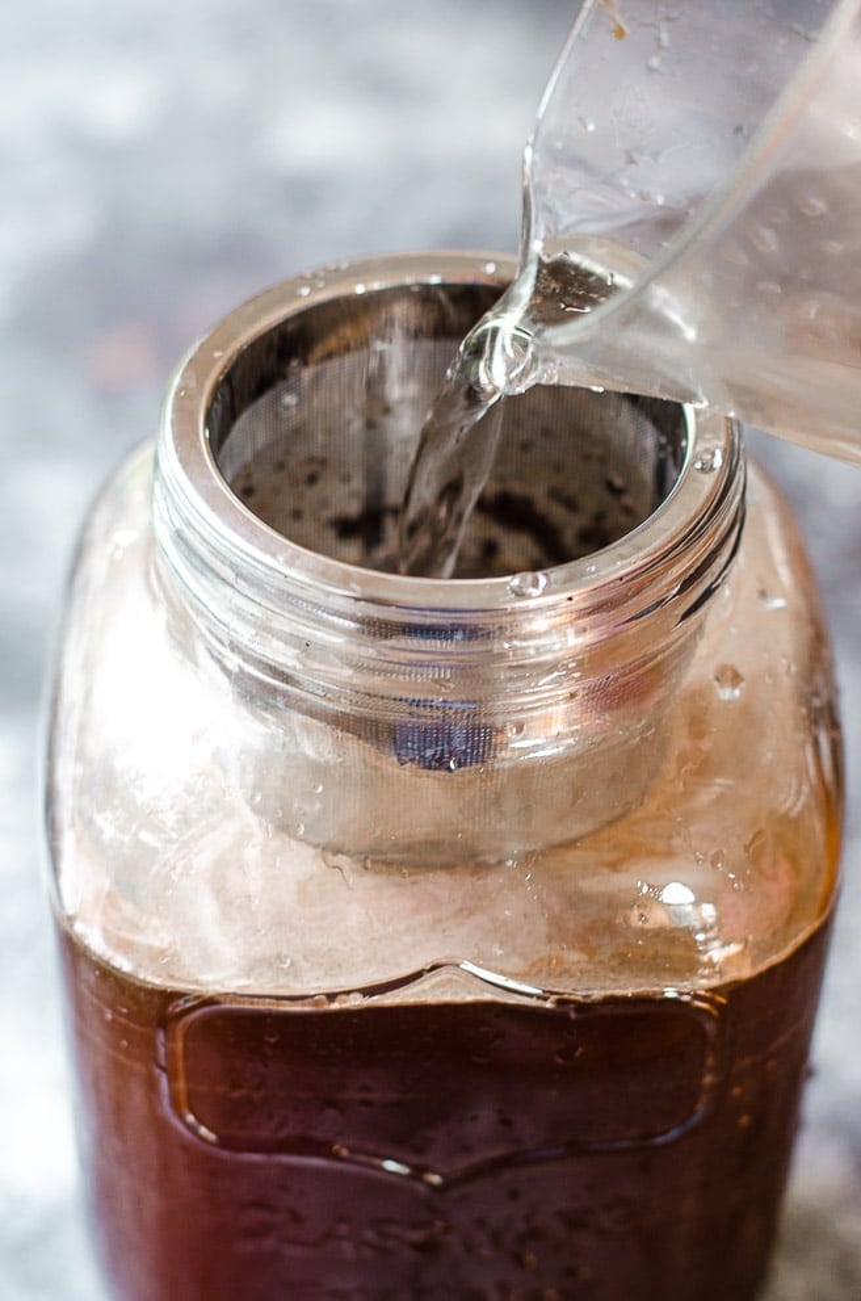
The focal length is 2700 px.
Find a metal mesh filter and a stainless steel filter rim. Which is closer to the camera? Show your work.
Metal mesh filter: at (372, 414), depth ~ 48.0 cm
Stainless steel filter rim: at (276, 555), depth ~ 40.3 cm
Compare the depths: 40.3 < 48.0
Closer: stainless steel filter rim
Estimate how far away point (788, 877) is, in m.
0.435
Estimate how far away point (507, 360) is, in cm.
41.9
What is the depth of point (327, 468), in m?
0.485
